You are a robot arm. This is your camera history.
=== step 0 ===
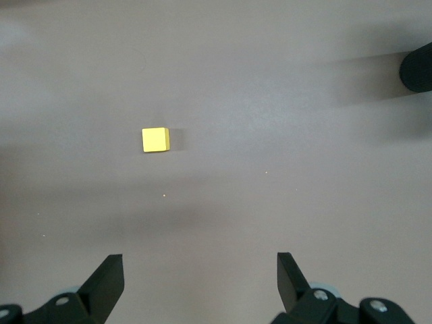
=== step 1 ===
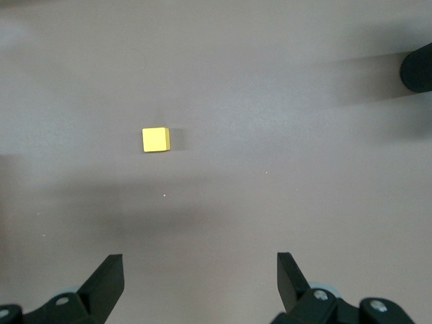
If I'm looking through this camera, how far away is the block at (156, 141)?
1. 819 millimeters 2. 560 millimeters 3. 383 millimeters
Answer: 2
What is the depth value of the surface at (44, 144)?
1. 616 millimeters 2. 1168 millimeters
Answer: 1
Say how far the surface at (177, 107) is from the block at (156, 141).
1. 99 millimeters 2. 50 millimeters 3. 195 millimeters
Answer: 1
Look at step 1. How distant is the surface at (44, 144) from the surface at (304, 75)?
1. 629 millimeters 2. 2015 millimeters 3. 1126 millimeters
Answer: 1
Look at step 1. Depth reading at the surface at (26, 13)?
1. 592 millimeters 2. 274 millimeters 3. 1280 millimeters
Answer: 1
